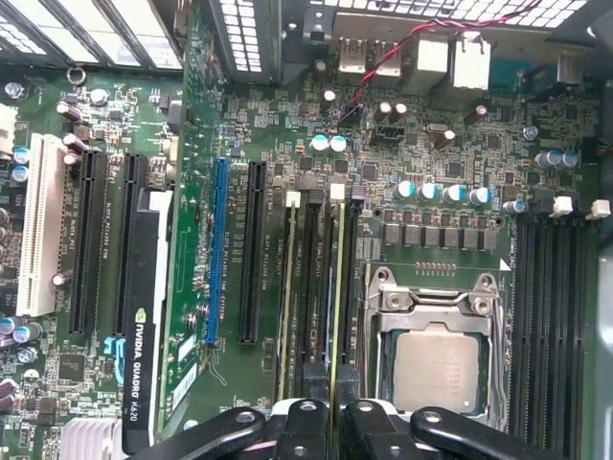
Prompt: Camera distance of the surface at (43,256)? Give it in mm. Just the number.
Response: 178

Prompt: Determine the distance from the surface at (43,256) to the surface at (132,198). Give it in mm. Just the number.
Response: 49

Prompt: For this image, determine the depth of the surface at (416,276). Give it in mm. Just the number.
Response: 200

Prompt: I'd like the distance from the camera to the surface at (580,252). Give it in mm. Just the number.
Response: 203

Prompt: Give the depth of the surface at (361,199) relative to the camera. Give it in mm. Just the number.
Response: 181

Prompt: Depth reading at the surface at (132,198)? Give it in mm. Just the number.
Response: 186

